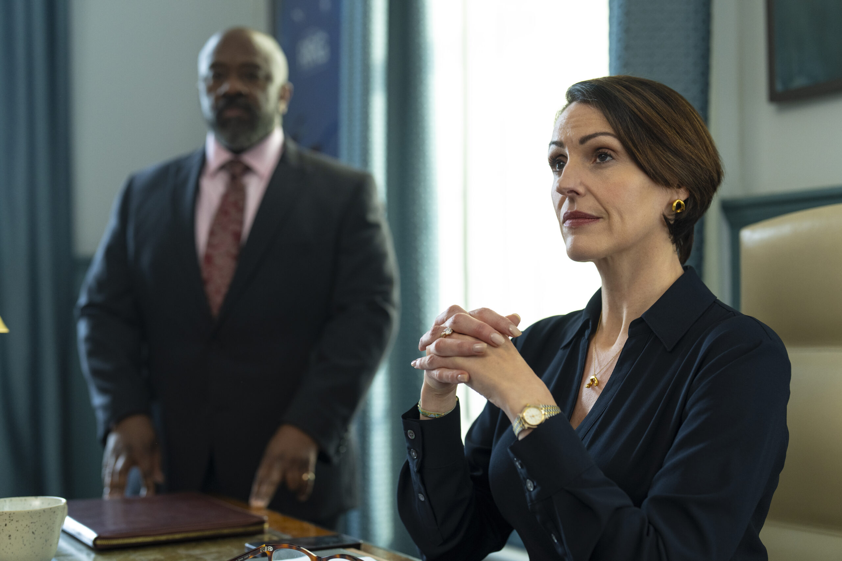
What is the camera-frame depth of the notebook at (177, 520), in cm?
189.9
